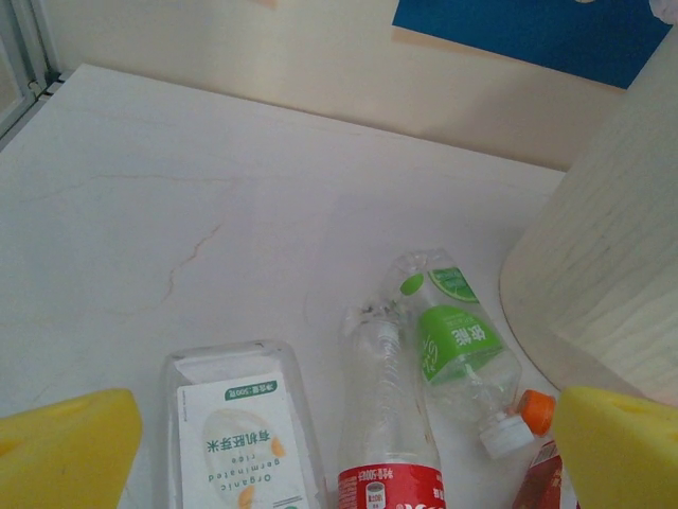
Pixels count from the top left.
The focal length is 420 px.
1. Looking at this image, which object is closer to the gripper's fingertips: the flat white-labelled bottle seen at (237, 435) or the green-labelled bottle seen at (456, 339)?
flat white-labelled bottle
2. Which horizontal direction does the flat white-labelled bottle seen at (237, 435) take toward the red-labelled bottle seen at (392, 424) in this image, right or left?
right
3. To get to the red-labelled bottle seen at (392, 424), what vertical direction in the photo does the green-labelled bottle seen at (456, 339) need to move in?
down
4. Is a 50 mm forward movement of the gripper going to undershoot the red-labelled bottle seen at (392, 424) with the fingertips? Reply YES or NO.
YES
